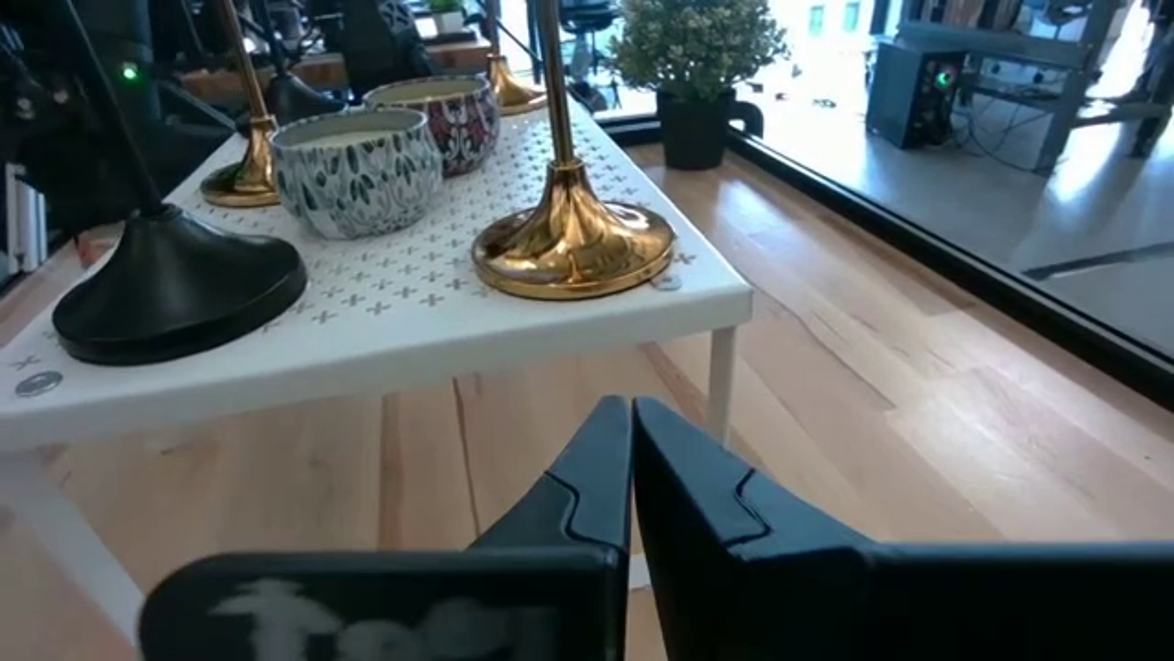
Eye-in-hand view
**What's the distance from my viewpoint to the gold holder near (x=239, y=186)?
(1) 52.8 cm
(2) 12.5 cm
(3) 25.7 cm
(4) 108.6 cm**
3

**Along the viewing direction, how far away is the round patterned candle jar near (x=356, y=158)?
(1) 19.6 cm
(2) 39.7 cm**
1

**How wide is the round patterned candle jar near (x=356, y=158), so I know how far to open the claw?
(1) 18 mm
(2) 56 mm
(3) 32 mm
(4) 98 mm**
2

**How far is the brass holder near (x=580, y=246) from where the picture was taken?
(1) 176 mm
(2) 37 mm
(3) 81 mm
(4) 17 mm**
1

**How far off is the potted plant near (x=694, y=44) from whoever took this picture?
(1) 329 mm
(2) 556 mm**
2

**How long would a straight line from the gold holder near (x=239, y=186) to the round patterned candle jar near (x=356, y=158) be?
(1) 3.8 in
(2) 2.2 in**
1

